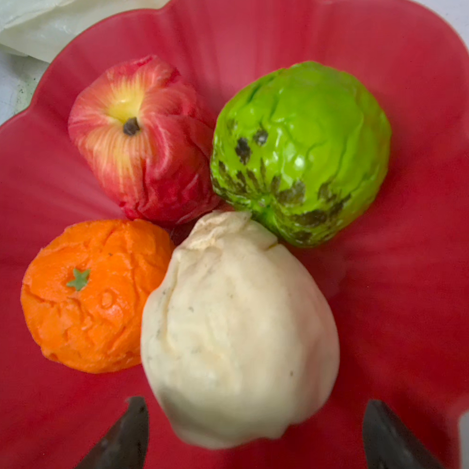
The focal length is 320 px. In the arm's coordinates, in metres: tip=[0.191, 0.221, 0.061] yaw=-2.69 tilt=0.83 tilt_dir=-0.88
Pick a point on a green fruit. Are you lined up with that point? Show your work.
Green fruit: at (300, 154)
Spot straight below the gripper: (252, 420)
Error right in the image ≈ 0.020 m
Error up in the image ≈ 0.075 m
Image right, in the arm's axes = (cos(yaw), sin(yaw)) = (cos(-2.69), sin(-2.69)) = (-0.900, -0.436)
Image up, in the arm's axes = (-sin(yaw), cos(yaw)) = (0.436, -0.900)
Move = error right · image right + error up · image up = 0.020 · (-0.900, -0.436) + 0.075 · (0.436, -0.900) = (0.015, -0.076) m
Target = tip + move = (0.191, 0.221) + (0.015, -0.076) = (0.206, 0.145) m
Length of the move = √(0.015² + (-0.076)²) = 0.077 m
Lined up (within 0.02 m)? 0.077 ≥ 0.02, so no
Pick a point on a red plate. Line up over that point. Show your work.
Red plate: at (439, 277)
Spot straight below the gripper: (252, 420)
Error right in the image ≈ 0.064 m
Error up in the image ≈ 0.041 m
Image right, in the arm's axes = (cos(yaw), sin(yaw)) = (cos(-2.69), sin(-2.69)) = (-0.900, -0.436)
Image up, in the arm's axes = (-sin(yaw), cos(yaw)) = (0.436, -0.900)
Move = error right · image right + error up · image up = 0.064 · (-0.900, -0.436) + 0.041 · (0.436, -0.900) = (-0.040, -0.065) m
Target = tip + move = (0.191, 0.221) + (-0.040, -0.065) = (0.151, 0.156) m
Length of the move = √((-0.040)² + (-0.065)²) = 0.076 m
Lined up before moving (within 0.02 m)? 0.076 ≥ 0.02, so no
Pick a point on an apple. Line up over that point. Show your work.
Apple: at (141, 121)
Spot straight below the gripper: (252, 420)
Error right in the image ≈ -0.043 m
Error up in the image ≈ 0.100 m
Image right, in the arm's axes = (cos(yaw), sin(yaw)) = (cos(-2.69), sin(-2.69)) = (-0.900, -0.436)
Image up, in the arm's axes = (-sin(yaw), cos(yaw)) = (0.436, -0.900)
Move = error right · image right + error up · image up = -0.043 · (-0.900, -0.436) + 0.100 · (0.436, -0.900) = (0.082, -0.071) m
Target = tip + move = (0.191, 0.221) + (0.082, -0.071) = (0.273, 0.150) m
Length of the move = √(0.082² + (-0.071)²) = 0.108 m
Lined up before moving (within 0.02 m)? 0.108 ≥ 0.02, so no
